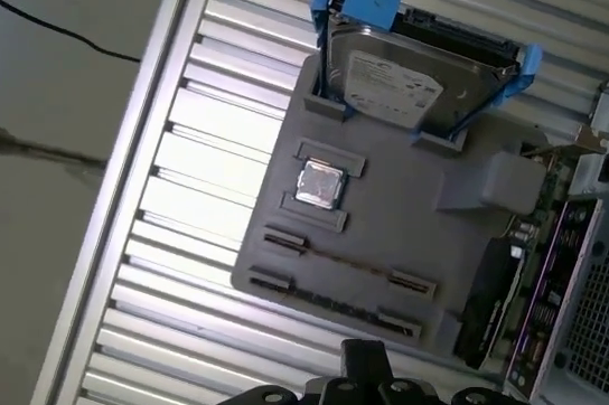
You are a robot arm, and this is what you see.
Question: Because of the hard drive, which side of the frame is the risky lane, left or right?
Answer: right

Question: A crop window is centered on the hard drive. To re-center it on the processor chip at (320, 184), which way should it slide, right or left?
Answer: left

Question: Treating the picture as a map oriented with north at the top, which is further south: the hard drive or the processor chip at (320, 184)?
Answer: the processor chip

